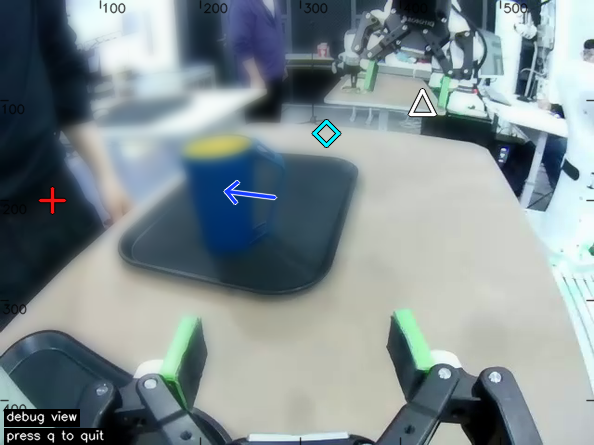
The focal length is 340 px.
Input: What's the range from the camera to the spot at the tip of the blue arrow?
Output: 0.336 m
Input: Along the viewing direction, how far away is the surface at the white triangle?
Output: 1.611 m
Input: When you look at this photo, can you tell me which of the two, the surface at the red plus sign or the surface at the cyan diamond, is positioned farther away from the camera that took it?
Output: The surface at the cyan diamond
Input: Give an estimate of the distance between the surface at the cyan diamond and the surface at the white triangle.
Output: 1.141 m
